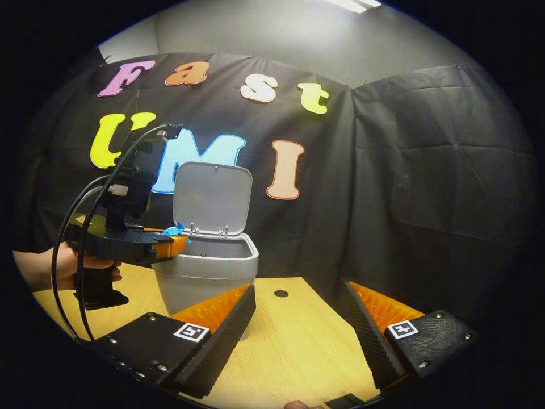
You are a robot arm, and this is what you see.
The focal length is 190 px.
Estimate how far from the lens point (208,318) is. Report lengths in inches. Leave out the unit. 3.4
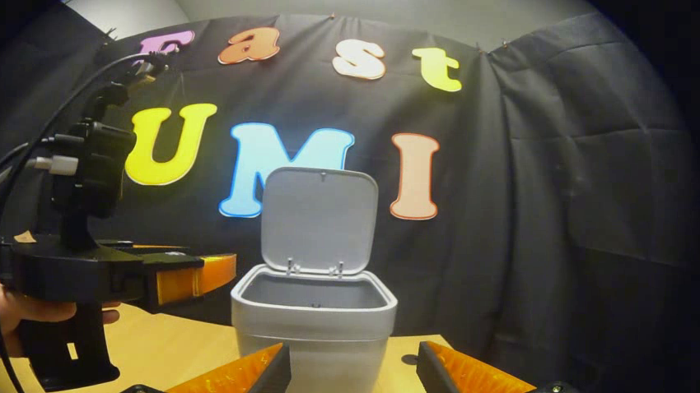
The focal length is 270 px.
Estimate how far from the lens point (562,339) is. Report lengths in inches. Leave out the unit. 20.4
